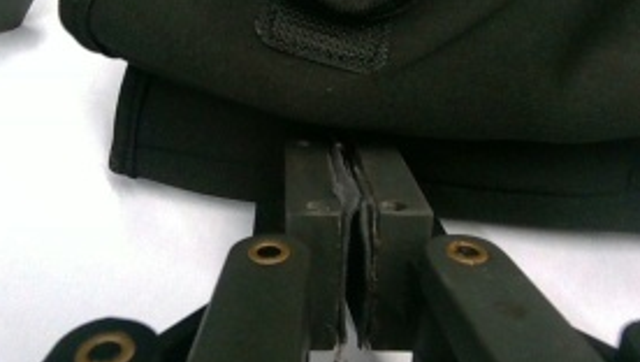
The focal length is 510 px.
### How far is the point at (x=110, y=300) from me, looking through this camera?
Estimated at 107mm.

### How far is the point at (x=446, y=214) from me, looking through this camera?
Estimated at 100mm.

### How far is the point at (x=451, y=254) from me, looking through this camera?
Estimated at 67mm.

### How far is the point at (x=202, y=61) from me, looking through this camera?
Estimated at 80mm.

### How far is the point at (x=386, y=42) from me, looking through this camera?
Estimated at 82mm.

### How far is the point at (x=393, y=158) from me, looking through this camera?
Estimated at 84mm.

